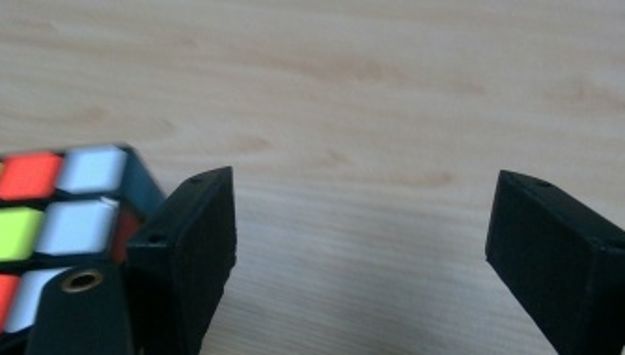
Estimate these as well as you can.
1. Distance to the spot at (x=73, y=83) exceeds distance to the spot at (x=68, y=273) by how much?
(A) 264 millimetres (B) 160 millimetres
B
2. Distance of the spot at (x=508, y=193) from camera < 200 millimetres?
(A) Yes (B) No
A
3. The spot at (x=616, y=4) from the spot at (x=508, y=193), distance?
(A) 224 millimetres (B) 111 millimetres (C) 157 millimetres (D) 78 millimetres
A
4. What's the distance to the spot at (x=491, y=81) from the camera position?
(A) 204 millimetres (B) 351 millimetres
A
